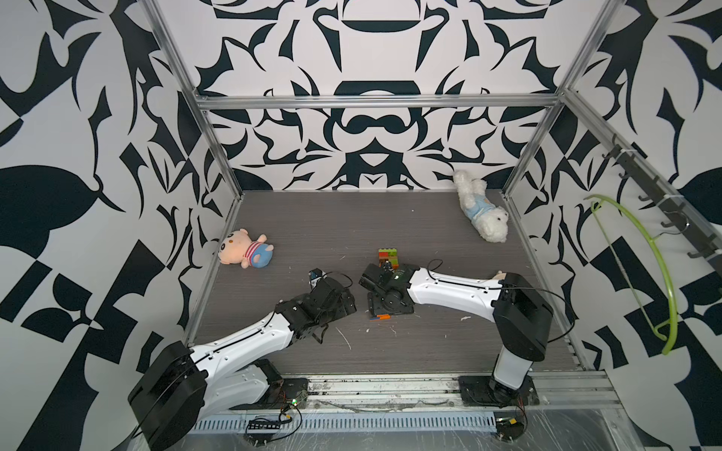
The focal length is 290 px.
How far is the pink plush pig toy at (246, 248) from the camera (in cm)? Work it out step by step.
Actual size ≈ 18.5 cm
Edges: (218, 242), (273, 254)
Size in pixels = √((273 - 218)² + (254 - 242)²) = 56 px
Depth = focal length × actual size / size in pixels = 290 × 18.5 / 56 = 95.8 cm
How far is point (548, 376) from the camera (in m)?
0.792
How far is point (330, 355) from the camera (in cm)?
81.6
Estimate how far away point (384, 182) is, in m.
1.249
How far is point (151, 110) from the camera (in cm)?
76.2
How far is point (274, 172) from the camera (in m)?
1.196
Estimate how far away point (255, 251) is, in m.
0.952
